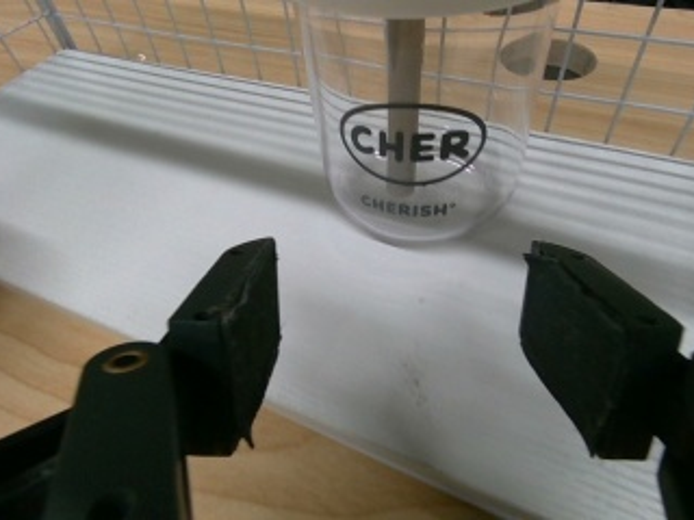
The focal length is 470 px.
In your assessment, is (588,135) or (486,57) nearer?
(486,57)

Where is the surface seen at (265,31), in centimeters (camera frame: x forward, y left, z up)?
(33.1, 5.7, 16.0)

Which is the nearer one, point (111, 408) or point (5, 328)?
point (111, 408)

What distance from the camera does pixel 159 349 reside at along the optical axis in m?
0.071

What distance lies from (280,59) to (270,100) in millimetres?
74

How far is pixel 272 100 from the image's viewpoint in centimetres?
24.3

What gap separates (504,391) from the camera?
13.2 centimetres

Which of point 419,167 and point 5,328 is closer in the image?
point 419,167

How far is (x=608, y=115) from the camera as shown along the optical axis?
232mm

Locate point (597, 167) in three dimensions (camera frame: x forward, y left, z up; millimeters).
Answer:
(186, -101, 37)

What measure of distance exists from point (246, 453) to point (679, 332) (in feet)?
0.399

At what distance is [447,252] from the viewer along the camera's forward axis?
6.52 inches

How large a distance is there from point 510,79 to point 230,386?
0.323 feet

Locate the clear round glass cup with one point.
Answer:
[428,131]

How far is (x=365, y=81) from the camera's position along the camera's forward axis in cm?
11.7

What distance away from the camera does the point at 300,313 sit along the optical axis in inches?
6.16

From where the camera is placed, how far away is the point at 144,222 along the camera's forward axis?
0.194 metres
